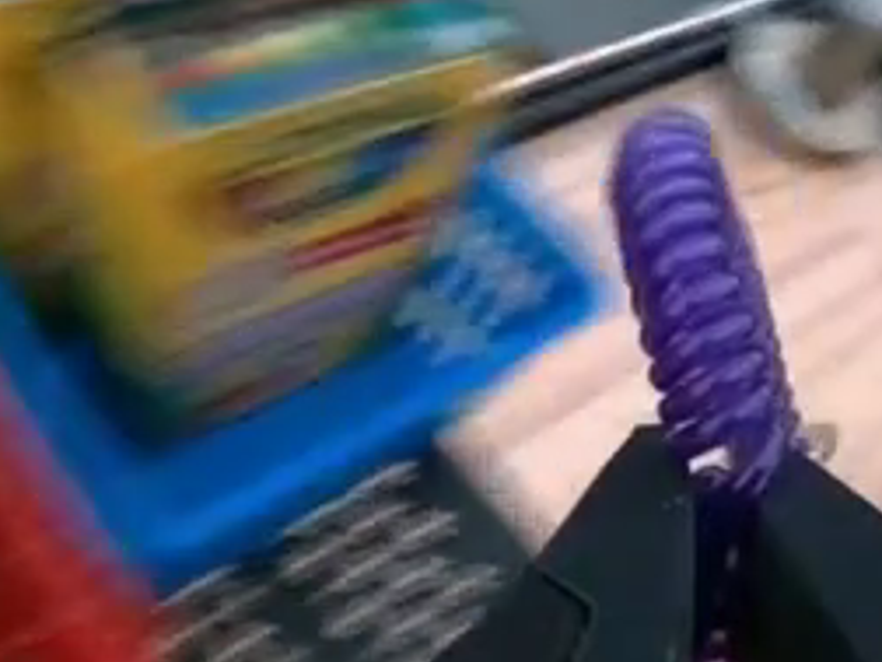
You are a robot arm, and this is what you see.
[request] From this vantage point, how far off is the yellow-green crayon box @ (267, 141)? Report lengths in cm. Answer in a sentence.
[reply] The yellow-green crayon box @ (267, 141) sits 19.2 cm from the camera.
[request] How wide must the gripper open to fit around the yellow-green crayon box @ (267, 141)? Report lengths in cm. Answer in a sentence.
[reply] To fit around the yellow-green crayon box @ (267, 141), the fingers should spread 7.7 cm.
